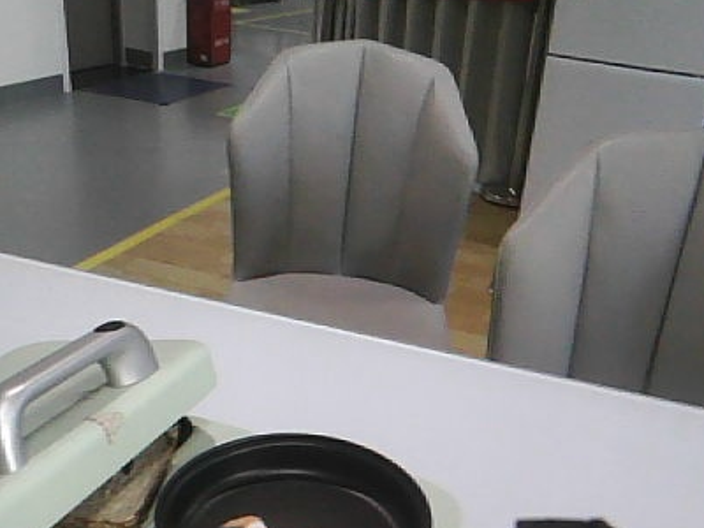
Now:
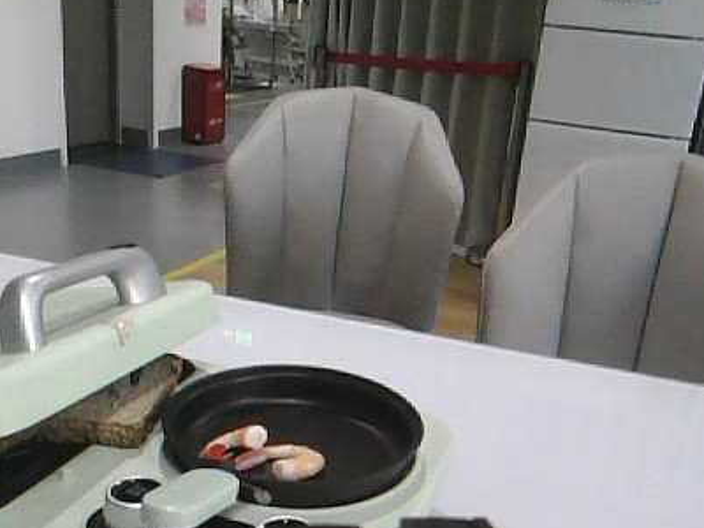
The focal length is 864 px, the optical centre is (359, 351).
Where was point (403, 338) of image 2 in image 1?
[411, 355]
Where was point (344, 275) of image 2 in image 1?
[354, 241]
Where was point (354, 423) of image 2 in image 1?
[358, 498]
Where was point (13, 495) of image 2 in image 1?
out of view
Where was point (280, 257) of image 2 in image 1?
[287, 223]
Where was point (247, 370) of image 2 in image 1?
[247, 441]
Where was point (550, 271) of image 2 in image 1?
[566, 257]
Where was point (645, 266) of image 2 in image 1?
[665, 252]
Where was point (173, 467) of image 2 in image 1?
out of view
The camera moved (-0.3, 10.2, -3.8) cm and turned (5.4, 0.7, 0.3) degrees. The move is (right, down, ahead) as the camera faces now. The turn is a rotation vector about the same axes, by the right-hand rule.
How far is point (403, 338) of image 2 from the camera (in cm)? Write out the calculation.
Same point in image 1: (411, 355)
Lens distortion: small
Without the rotation = (411, 355) rotated by (-5.4, -0.7, -0.3) degrees = (401, 436)
Disparity in y = 436 − 338 = 98 px
Pixels from centre = 436 − 351 = 85 px
Depth = (focal length × move down − pixels from centre × move ahead) ÷ disparity = (864 × 10.2 − 85 × (-3.8)) ÷ 98 = (8812.8 − (-323)) ÷ 98 = 9135.8 ÷ 98 = 93.2 cm
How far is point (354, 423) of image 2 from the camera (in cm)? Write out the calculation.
Same point in image 1: (358, 498)
Lens distortion: small
Without the rotation = (358, 498) rotated by (-5.4, -0.7, -0.3) degrees = (348, 583)
Disparity in y = 583 − 423 = 160 px
Pixels from centre = 583 − 351 = 232 px
Depth = (focal length × move down − pixels from centre × move ahead) ÷ disparity = (864 × 10.2 − 232 × (-3.8)) ÷ 160 = (8812.8 − (-881.6)) ÷ 160 = 9694.4 ÷ 160 = 60.6 cm
